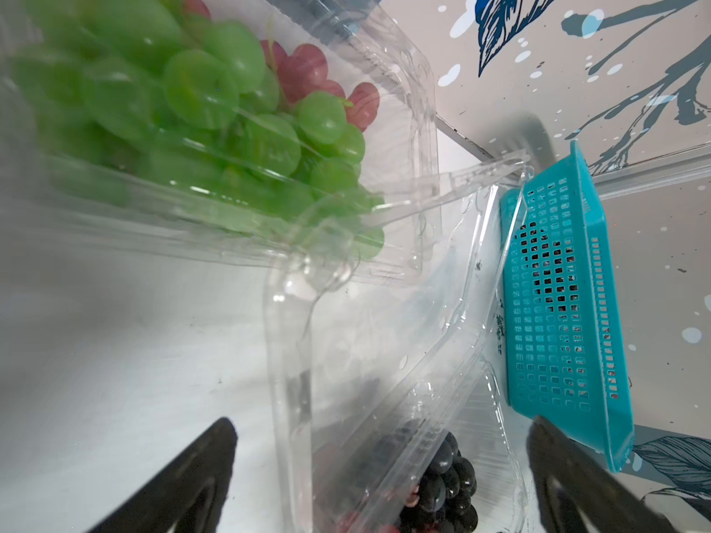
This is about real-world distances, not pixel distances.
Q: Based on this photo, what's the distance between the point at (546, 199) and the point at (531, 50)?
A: ~161 mm.
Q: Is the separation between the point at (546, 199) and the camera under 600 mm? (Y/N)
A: Y.
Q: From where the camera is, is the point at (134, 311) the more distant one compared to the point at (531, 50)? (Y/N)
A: N.
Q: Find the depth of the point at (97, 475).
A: ~115 mm.
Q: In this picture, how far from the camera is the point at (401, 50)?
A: ~280 mm.
